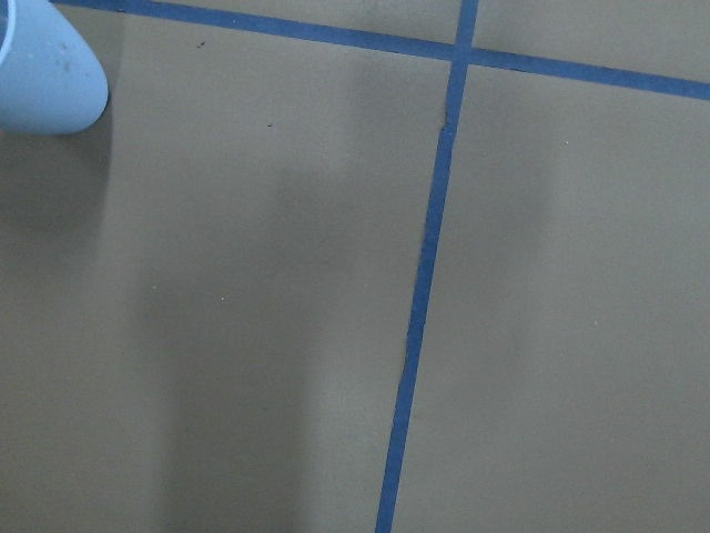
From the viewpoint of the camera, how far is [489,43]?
0.314 m

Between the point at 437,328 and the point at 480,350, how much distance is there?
1.20 inches

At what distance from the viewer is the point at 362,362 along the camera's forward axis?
324 millimetres

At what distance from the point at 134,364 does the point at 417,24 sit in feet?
0.906

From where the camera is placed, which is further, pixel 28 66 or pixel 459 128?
pixel 459 128

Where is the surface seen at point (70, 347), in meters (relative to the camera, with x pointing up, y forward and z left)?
(-0.052, 0.327, 0.182)

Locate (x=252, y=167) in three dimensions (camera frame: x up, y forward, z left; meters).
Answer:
(0.061, 0.320, 0.065)

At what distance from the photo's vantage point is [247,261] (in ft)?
1.058

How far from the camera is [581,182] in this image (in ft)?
1.037

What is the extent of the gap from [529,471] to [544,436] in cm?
2.4

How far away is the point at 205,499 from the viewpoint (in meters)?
0.330

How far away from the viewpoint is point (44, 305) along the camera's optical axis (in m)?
0.326

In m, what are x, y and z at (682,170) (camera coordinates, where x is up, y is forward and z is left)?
(0.058, 0.315, -0.201)

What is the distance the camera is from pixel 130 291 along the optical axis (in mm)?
325

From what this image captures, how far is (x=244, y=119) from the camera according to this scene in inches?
12.54

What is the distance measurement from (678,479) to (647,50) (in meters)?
0.268

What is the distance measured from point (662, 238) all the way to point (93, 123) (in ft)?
1.184

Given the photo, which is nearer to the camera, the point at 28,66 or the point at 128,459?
the point at 28,66

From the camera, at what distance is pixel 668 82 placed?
31.2 centimetres

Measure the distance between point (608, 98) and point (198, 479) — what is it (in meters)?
0.351

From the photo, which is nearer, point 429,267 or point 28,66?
point 28,66
